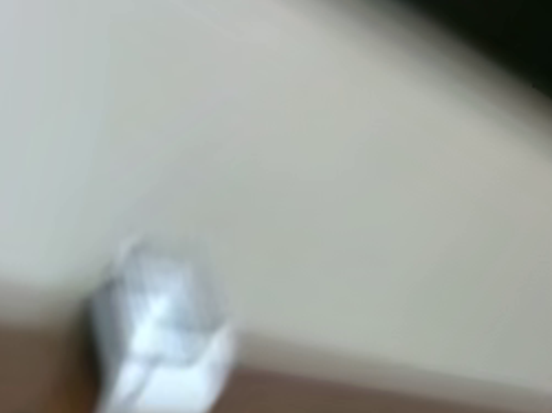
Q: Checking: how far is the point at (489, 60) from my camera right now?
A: ~83.4 centimeters.
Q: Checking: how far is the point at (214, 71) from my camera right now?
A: ~63.1 centimeters.
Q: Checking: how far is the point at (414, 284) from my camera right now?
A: ~83.6 centimeters.
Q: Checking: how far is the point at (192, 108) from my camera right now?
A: ~63.9 centimeters.
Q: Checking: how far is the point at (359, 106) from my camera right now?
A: ~70.2 centimeters.
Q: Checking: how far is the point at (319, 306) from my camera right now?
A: ~79.1 centimeters.
